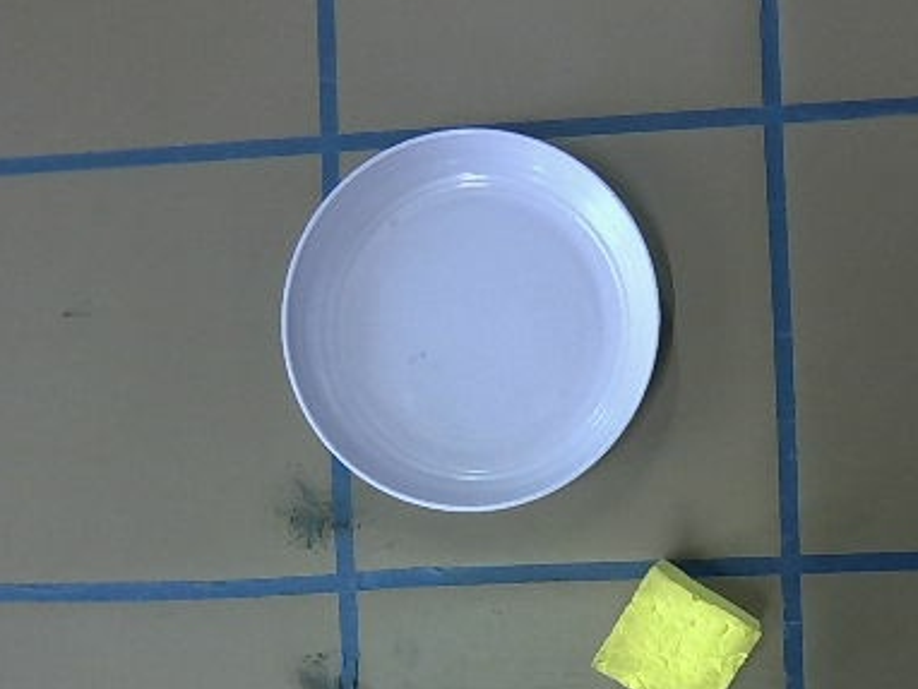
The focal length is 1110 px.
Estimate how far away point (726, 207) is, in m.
0.592
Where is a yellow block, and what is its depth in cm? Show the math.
Pixel: (683, 639)
Edge pixels: (624, 611), (731, 681)
Apparent size = sqrt((731 - 624)^2 + (681 - 611)^2) = 128 px
Actual size: about 6.1 cm
Distance from the camera = focal length * actual size / apparent size = 1110 * 6.1 / 128 = 52.9 cm
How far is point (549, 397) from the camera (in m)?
0.595
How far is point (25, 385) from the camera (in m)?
0.622
